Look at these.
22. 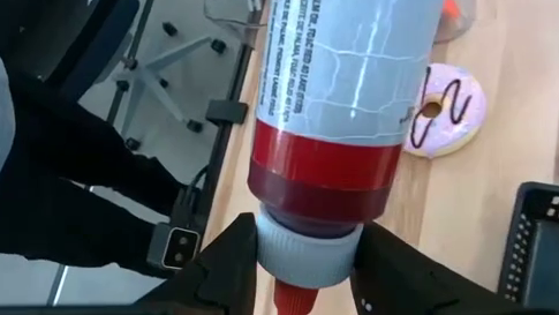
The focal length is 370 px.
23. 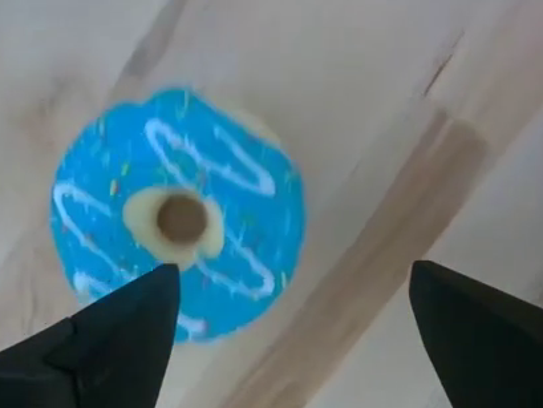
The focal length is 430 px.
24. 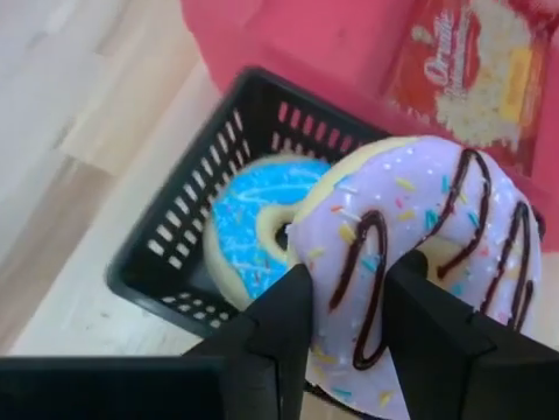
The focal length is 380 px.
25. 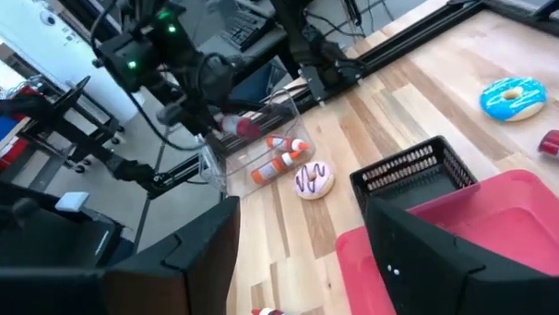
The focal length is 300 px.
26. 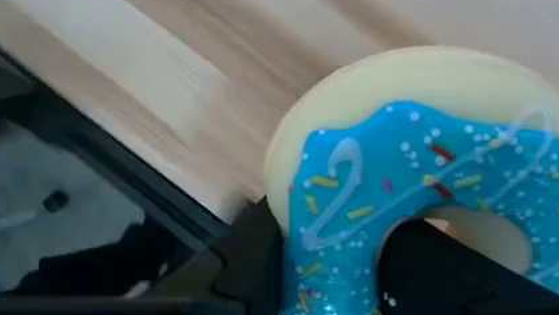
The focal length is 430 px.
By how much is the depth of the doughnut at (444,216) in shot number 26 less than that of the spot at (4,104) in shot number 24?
13.2cm

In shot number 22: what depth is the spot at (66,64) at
Around 130.4cm

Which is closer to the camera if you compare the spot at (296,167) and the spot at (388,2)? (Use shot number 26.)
The spot at (296,167)

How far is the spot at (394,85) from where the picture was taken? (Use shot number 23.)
Around 15.6cm

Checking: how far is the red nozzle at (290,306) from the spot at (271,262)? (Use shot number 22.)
Around 1.5cm

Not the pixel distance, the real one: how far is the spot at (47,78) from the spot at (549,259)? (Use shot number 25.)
Around 505.3cm

